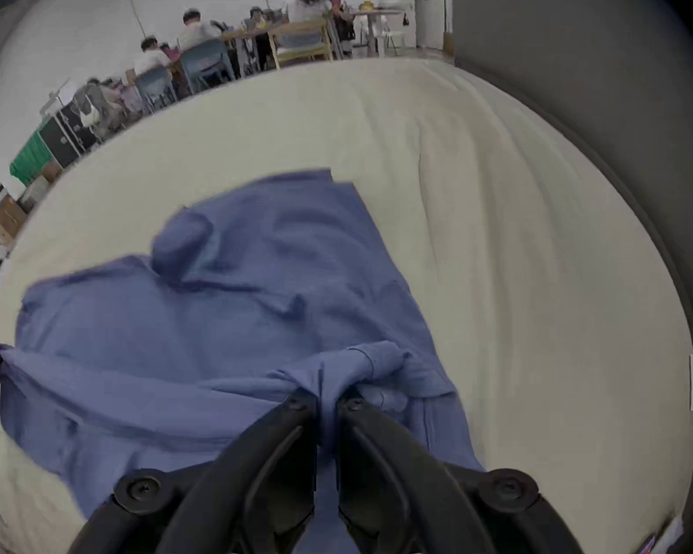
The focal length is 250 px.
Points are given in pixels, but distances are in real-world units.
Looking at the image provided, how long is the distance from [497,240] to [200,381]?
0.250 metres

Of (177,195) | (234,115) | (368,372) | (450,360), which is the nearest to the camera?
(368,372)

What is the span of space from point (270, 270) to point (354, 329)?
6.2cm

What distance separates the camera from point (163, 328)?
13.5 centimetres

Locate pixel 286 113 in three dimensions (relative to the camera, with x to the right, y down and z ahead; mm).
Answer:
(-104, -303, 393)

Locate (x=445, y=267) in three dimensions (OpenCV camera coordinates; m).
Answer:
(0.078, -0.008, 0.188)

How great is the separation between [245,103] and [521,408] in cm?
72.0

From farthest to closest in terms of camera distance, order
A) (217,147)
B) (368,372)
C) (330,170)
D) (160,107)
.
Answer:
1. (160,107)
2. (217,147)
3. (330,170)
4. (368,372)

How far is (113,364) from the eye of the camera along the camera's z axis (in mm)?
120

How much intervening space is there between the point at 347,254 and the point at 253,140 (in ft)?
1.030

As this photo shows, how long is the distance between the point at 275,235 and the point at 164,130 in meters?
0.701

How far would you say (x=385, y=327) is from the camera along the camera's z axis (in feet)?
0.426

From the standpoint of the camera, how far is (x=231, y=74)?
2000 mm

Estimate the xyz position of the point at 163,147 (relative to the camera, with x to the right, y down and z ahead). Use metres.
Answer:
(-0.401, -0.298, 0.412)

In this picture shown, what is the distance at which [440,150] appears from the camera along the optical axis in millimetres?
280

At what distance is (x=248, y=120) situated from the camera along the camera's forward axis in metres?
0.399

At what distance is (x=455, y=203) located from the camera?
8.88 inches

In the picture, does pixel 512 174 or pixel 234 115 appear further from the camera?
pixel 234 115

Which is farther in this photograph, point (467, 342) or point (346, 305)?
point (467, 342)

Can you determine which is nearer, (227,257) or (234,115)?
(227,257)

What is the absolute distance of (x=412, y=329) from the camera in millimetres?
157

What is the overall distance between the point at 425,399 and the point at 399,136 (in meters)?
0.318

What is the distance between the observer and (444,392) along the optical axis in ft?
0.421
